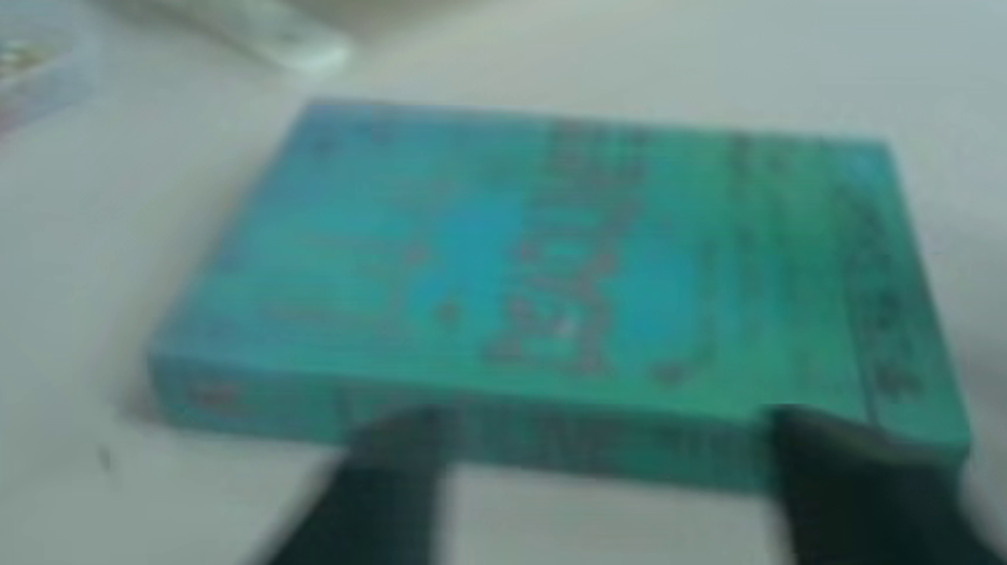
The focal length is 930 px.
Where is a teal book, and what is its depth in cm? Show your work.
Pixel: (606, 290)
Edges: (201, 269), (937, 326)
Size in pixels = sqrt((937 - 201)**2 + (326 - 269)**2) = 738 px
True size ~ 24.6 cm
Distance from the camera = focal length * true size / size in pixels = 930 * 24.6 / 738 = 31.0 cm
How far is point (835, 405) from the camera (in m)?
0.267
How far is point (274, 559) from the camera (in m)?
0.075
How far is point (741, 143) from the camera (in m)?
0.372
